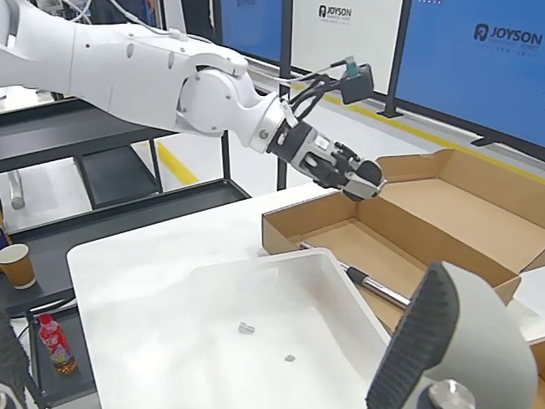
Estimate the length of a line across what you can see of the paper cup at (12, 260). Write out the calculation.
Real span ≈ 11.4 cm
Edges: (9, 246), (19, 288)
Span in pixels = √((19 - 9)² + (288 - 246)²) = 43 px
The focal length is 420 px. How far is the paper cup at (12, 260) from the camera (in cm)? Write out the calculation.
Distance from the camera = focal length × real span / span in pixels = 420 × 11.4 / 43 = 111.3 cm
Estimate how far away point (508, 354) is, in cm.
7.7
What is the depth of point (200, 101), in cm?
51.2
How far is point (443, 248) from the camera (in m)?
0.616
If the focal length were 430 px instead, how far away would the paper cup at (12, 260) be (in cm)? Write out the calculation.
Distance from the camera = focal length × real span / span in pixels = 430 × 11.4 / 43 = 114.0 cm
